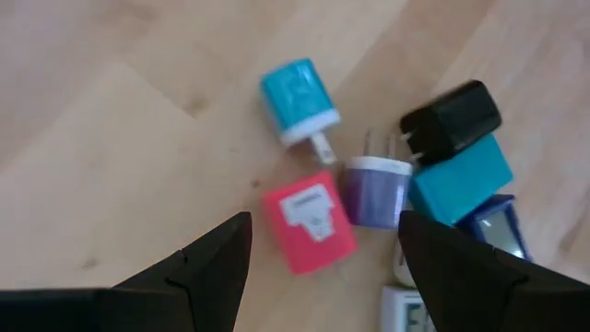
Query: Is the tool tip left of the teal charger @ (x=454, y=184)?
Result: yes
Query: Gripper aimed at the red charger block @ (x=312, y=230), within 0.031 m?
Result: yes
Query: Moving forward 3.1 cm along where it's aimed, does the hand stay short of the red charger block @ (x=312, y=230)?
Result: no
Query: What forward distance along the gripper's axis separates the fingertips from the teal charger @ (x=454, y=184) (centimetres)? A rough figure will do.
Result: roughly 6 cm
